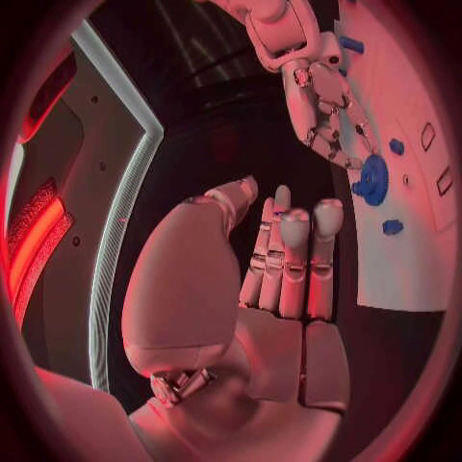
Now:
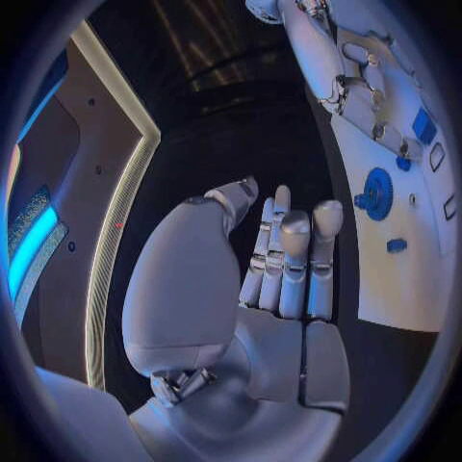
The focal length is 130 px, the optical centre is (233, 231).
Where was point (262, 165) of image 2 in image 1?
[264, 159]
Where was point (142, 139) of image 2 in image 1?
[146, 134]
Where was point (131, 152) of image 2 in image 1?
[134, 148]
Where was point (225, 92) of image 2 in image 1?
[228, 88]
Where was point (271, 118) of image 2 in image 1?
[274, 114]
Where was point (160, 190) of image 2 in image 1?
[163, 185]
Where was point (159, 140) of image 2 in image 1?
[162, 135]
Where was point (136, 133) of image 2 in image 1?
[139, 129]
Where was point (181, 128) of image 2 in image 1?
[184, 124]
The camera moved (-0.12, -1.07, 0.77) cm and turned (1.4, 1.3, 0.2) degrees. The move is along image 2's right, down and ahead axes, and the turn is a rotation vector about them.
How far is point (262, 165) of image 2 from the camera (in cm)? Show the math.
Match in image 1: (264, 159)
Lens distortion: too large to triangulate
Depth ~ 74.0 cm
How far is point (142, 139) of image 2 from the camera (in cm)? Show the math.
Match in image 1: (146, 134)
Lens distortion: too large to triangulate
Depth ~ 118.2 cm
